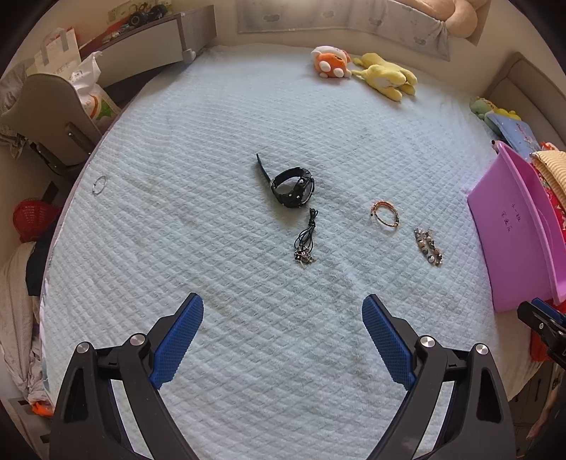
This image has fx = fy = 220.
From the viewpoint of this photo, point (x=434, y=209) is 372 millimeters away.
From where the picture was taken, point (x=159, y=316) is about 266 millimeters away.
From the camera's viewpoint, the farther of the quilted bed located at (x=213, y=230) and the big bed located at (x=248, y=105) is the big bed.
